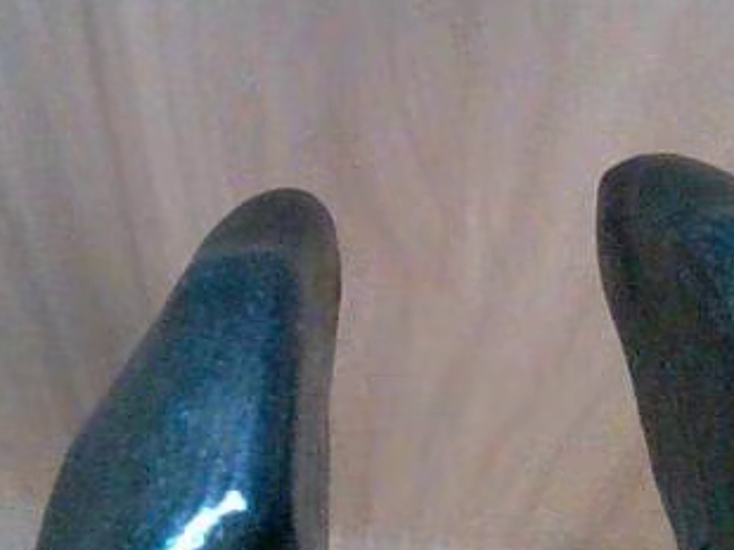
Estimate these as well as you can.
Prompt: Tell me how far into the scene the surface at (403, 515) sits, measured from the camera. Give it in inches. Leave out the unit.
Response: 16.9

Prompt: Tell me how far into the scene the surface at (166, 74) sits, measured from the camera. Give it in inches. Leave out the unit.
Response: 9.4

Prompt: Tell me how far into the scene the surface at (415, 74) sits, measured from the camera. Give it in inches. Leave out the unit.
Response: 9.1

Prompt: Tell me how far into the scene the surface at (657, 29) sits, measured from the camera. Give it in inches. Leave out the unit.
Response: 8.3

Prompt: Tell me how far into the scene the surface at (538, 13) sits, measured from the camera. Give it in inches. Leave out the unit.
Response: 8.3

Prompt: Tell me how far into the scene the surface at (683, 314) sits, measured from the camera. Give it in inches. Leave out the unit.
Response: 2.8

